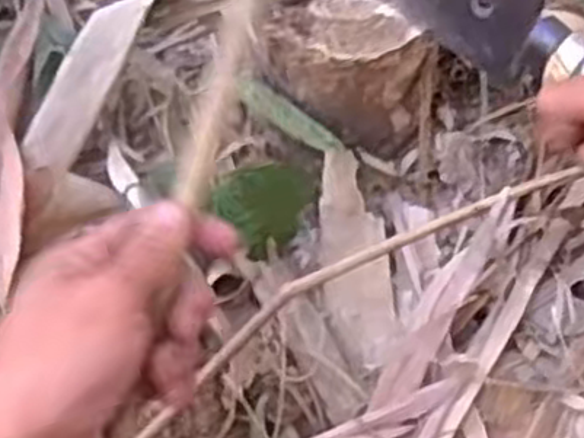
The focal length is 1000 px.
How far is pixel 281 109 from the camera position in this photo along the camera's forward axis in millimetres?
589

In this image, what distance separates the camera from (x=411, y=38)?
0.556 metres

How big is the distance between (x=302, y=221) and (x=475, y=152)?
0.118 meters

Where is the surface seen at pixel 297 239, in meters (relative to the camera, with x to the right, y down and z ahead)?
(0.005, 0.012, 0.649)

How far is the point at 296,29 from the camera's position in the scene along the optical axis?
558 millimetres

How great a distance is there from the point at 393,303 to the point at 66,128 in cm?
22.5

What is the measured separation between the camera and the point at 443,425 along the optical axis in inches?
24.20

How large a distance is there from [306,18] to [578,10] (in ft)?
0.650

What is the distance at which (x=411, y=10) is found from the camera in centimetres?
55.4

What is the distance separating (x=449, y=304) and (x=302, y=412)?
121 millimetres

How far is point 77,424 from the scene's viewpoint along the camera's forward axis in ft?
1.281

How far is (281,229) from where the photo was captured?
612mm

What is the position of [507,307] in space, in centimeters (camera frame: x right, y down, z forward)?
(13.6, 5.7, 62.9)

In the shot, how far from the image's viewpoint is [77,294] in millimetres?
398

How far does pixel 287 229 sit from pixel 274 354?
8.2 cm

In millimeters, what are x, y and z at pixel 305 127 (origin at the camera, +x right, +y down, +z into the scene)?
(8, -53, 588)

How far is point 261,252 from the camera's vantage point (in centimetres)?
62.5

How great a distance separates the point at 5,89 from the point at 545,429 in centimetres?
39.3
